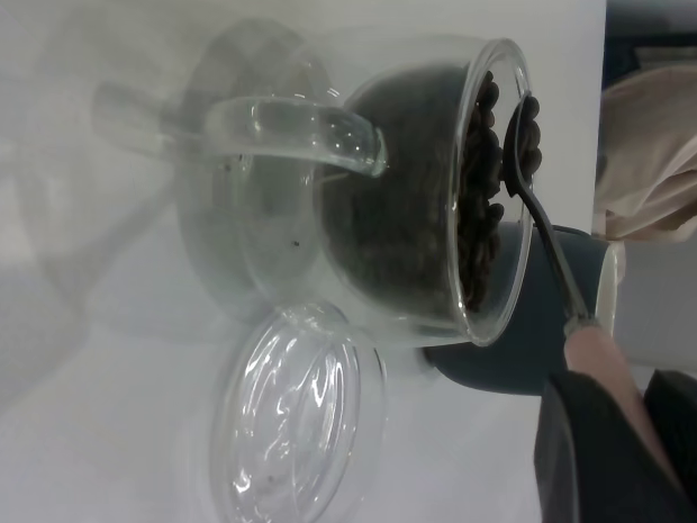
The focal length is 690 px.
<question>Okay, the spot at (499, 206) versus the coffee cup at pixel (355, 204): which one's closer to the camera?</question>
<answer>the coffee cup at pixel (355, 204)</answer>
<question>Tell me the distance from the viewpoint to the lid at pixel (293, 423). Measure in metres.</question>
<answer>0.266 metres</answer>
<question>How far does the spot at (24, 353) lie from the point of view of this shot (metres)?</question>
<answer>0.161 metres</answer>
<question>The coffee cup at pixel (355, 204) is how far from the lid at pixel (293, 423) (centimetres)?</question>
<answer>11.2 centimetres</answer>
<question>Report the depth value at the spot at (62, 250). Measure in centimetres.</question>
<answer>16.8 centimetres</answer>
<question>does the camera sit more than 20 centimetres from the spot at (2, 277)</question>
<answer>no</answer>
